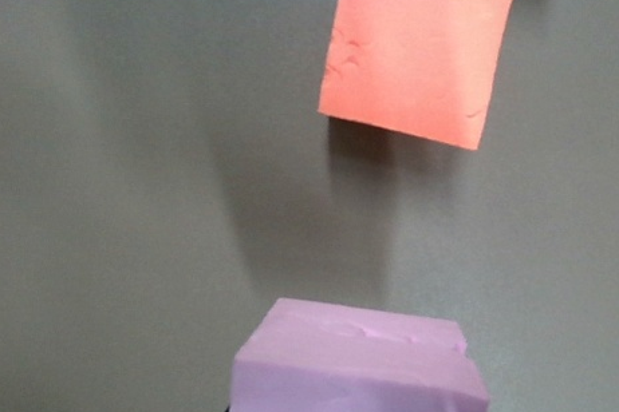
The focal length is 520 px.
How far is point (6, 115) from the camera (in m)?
0.234
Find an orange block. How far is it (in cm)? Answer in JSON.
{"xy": [418, 36], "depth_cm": 18.1}
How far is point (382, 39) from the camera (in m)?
0.180
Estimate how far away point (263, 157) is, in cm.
24.5
